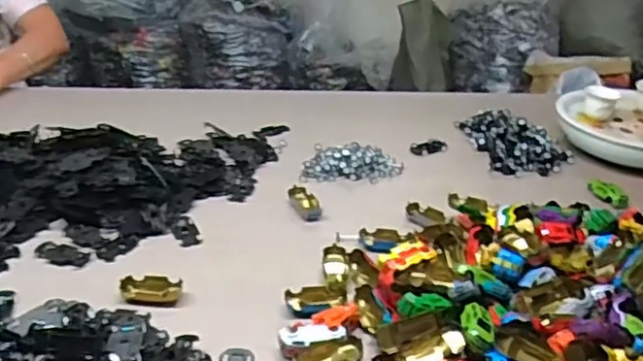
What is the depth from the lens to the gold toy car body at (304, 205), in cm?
83.2
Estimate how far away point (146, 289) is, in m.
0.654
